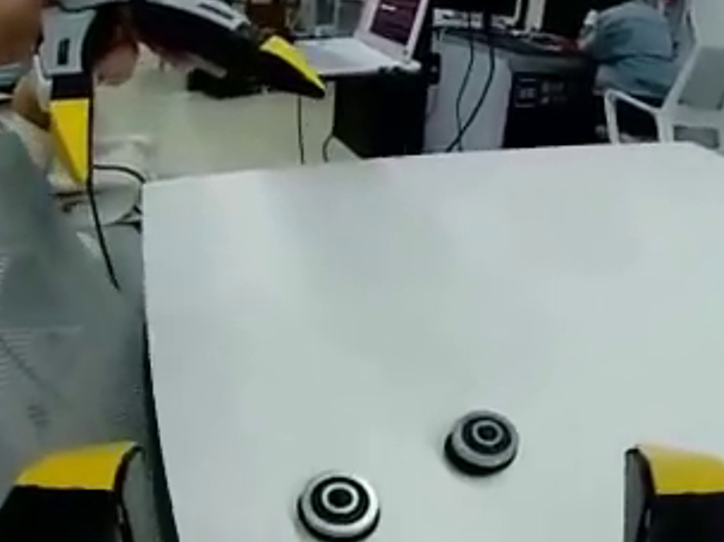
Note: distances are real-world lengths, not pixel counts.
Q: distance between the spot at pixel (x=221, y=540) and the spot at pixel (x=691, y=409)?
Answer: Approx. 34.4 centimetres.
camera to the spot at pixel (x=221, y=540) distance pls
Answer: Approx. 23.9 centimetres.
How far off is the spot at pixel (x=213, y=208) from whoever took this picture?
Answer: Approx. 55.1 centimetres.
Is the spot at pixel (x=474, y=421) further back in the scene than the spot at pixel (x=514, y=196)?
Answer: No.
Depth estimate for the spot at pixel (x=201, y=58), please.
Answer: Approx. 26.4 centimetres.
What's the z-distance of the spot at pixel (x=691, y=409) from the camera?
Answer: Approx. 32.7 centimetres.
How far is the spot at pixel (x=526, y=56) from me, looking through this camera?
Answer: Approx. 187.6 centimetres.
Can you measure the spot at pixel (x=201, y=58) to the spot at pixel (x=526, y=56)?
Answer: Approx. 194.2 centimetres.
